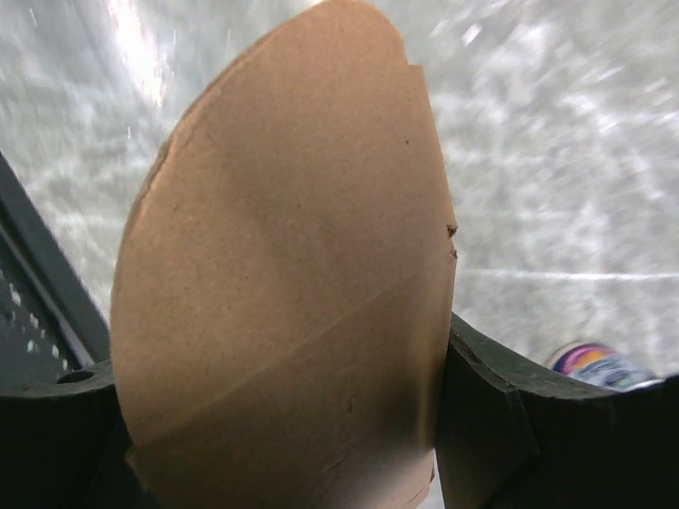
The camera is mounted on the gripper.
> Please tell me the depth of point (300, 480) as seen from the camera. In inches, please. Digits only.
2.9
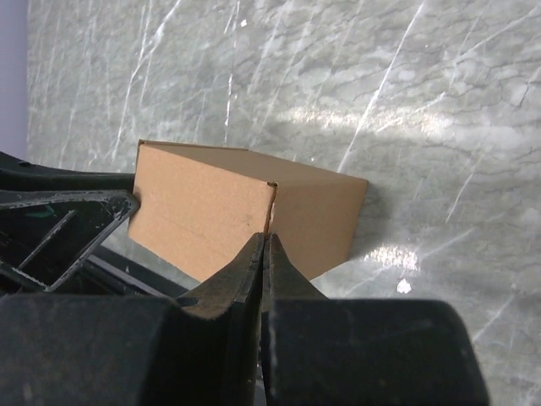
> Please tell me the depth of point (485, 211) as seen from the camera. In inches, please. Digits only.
7.3
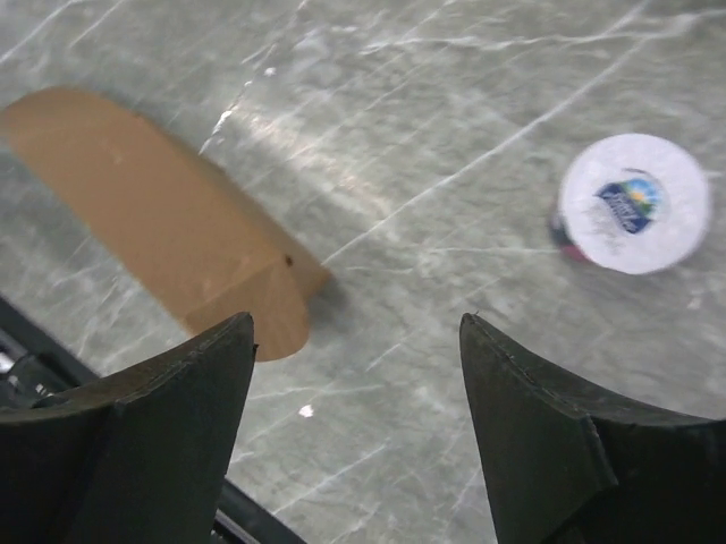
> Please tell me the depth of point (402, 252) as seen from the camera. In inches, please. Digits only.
12.0
